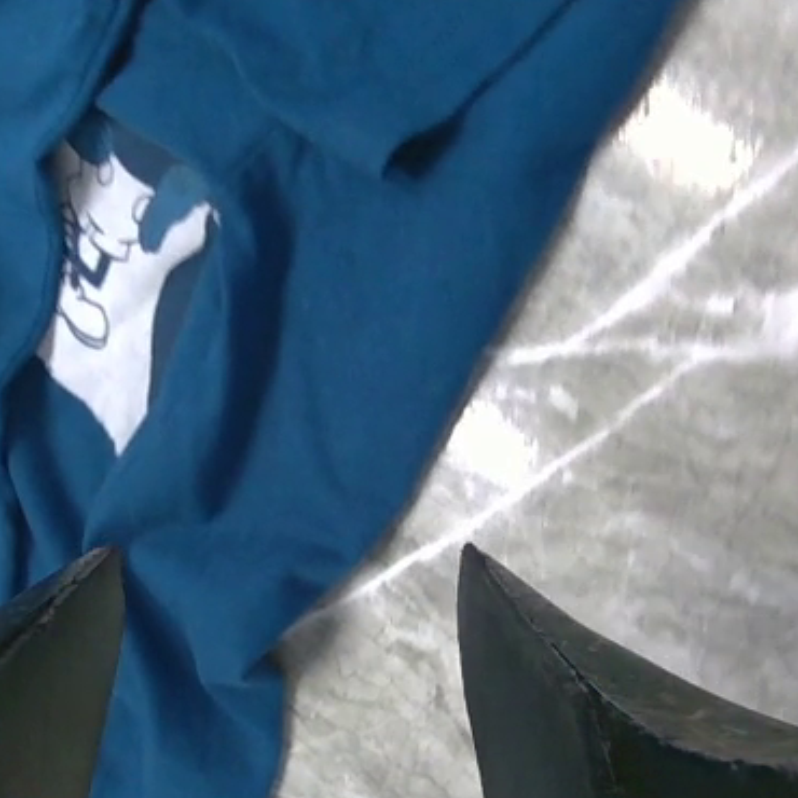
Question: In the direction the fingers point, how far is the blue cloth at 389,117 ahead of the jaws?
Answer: 11.5 centimetres.

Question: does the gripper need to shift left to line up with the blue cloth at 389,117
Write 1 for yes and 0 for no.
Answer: 0

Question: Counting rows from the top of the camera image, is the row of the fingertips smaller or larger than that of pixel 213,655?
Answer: Smaller.

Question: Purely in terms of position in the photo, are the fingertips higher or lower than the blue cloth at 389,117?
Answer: Lower.

